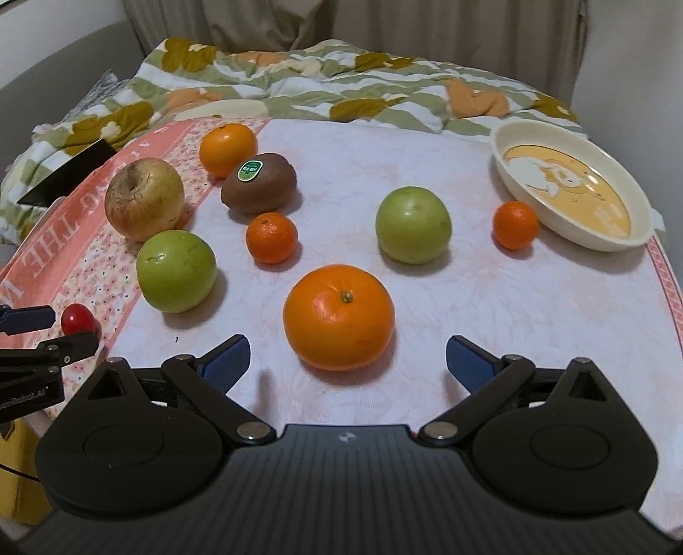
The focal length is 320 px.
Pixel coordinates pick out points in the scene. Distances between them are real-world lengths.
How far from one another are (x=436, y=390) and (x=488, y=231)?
0.139m

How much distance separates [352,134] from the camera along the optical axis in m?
0.332

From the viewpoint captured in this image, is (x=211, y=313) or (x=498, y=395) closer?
(x=498, y=395)

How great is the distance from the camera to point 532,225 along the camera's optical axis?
20.6 centimetres

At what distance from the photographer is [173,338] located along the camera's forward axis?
186mm

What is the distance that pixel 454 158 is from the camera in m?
0.303

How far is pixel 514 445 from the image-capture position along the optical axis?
48 mm

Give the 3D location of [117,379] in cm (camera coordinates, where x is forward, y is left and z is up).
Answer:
(7.1, 6.6, -3.3)

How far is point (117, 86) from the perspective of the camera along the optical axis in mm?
965

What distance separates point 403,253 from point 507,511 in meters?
0.178

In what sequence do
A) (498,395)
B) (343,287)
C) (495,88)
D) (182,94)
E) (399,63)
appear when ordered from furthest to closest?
(399,63) → (495,88) → (182,94) → (343,287) → (498,395)

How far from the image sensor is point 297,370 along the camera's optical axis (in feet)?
0.575

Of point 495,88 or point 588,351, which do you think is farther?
point 495,88

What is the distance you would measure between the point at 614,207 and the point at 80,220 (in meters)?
0.592

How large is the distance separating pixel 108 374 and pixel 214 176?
0.247 metres

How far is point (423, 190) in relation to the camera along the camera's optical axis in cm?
20.2

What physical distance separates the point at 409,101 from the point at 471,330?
0.675m

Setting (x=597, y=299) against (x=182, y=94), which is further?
(x=182, y=94)

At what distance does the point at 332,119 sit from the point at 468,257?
0.611m

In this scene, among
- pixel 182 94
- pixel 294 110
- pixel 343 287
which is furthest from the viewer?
pixel 182 94

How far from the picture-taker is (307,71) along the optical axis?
93.3 cm

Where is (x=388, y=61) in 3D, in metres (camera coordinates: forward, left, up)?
(1.028, -0.160, 0.778)

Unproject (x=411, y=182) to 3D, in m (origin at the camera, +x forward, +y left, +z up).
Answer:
(0.277, -0.059, 0.075)
